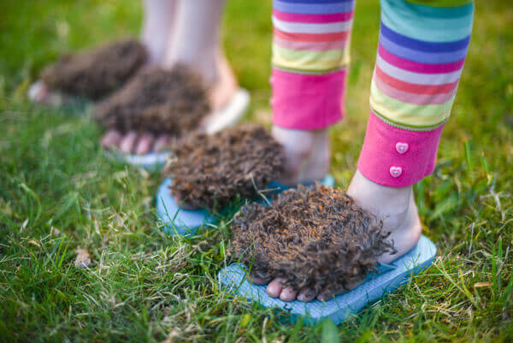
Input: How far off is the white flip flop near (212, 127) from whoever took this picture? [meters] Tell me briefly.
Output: Roughly 0.702 m from the viewpoint.
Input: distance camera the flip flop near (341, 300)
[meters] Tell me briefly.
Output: Depth: 0.447 m.
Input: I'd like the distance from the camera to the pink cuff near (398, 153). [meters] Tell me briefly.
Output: Somewhere near 0.445 m.
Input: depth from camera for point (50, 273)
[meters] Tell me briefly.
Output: 0.470 m.
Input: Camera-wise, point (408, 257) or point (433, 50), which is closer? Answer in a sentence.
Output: Point (433, 50) is closest.
